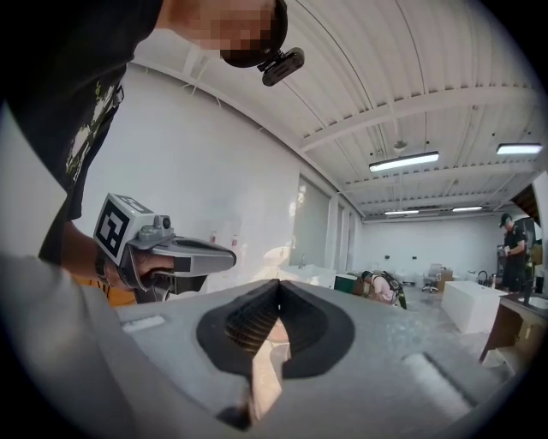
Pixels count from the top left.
The z-distance from the camera to the surface at (348,204) is four hundred eighteen centimetres.
Between the surface at (235,160) and the surface at (326,144), the one closer to the camera is the surface at (235,160).
The camera is separated from the surface at (191,204) by one hundred fourteen centimetres.
Weighing the surface at (332,128) against the surface at (353,221) for camera distance, the nearer is the surface at (332,128).
